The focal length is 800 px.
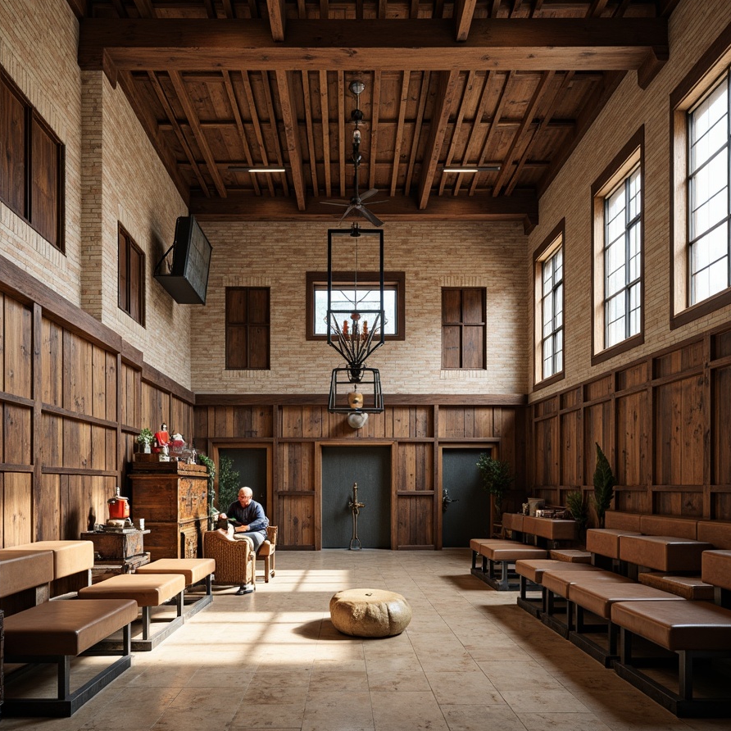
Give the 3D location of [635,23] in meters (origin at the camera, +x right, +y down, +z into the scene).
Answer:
(2.95, -3.74, 8.74)

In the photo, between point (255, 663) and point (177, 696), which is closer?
point (177, 696)

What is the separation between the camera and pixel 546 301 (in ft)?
47.0

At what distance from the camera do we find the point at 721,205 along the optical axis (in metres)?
7.58

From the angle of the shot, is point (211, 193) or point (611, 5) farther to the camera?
point (211, 193)

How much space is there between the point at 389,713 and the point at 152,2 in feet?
25.6

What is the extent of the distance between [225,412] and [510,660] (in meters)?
9.52

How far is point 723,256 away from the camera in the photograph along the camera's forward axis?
24.6ft

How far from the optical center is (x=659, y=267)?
28.6ft

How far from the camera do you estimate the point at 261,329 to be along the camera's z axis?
15.2 m

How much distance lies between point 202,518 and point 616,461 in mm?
5511

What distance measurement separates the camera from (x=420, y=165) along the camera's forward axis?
1389cm

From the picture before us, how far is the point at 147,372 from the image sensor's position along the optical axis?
36.2 feet

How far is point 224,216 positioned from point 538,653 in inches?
415

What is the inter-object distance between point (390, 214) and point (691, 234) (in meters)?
7.31

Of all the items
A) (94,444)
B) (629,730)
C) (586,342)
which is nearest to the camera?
(629,730)

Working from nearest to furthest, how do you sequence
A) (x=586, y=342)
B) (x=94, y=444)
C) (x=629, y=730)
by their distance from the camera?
(x=629, y=730) → (x=94, y=444) → (x=586, y=342)

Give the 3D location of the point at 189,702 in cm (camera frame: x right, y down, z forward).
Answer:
(-113, 216, 513)

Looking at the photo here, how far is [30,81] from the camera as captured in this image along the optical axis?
287 inches

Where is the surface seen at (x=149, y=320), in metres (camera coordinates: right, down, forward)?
(-3.14, -0.66, 11.54)

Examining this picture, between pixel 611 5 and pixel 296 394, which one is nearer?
pixel 611 5

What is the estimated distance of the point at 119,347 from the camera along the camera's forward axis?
9.35 m

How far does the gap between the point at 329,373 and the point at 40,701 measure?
413 inches
